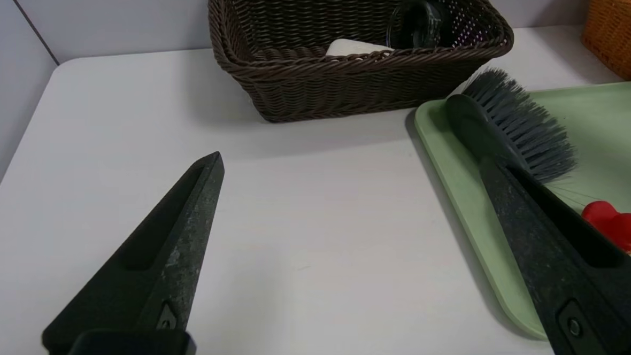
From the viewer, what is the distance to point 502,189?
0.11 metres

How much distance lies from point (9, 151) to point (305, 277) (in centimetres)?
34.7

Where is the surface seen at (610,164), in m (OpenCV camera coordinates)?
(0.315, -0.014, 0.360)

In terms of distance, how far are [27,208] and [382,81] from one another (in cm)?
35.7

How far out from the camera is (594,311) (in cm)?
6.8

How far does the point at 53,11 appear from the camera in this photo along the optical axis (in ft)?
1.35

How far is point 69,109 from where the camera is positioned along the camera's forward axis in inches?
15.75

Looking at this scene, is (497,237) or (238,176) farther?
(238,176)

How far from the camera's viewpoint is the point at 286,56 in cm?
44.6

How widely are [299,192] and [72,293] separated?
20.2cm

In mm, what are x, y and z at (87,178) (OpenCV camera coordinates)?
(-225, 1, 342)

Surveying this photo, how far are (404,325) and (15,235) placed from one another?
33.9cm

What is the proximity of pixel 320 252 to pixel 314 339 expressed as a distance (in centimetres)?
7.0

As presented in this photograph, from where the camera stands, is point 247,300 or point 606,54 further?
point 606,54

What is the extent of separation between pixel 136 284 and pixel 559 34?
0.67 m

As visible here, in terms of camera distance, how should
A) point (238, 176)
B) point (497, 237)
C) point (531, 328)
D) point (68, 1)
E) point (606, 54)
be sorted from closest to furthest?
point (531, 328), point (497, 237), point (238, 176), point (68, 1), point (606, 54)

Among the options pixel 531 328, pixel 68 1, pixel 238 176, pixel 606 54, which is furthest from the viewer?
pixel 606 54

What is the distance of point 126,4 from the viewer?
419 millimetres

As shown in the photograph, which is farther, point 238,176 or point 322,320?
point 238,176

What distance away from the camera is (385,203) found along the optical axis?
1.081 feet

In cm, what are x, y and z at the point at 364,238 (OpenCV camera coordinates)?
(4.4, 5.4, 30.7)

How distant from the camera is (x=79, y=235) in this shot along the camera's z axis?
30.4 cm

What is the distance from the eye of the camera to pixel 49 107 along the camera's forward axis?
400 millimetres
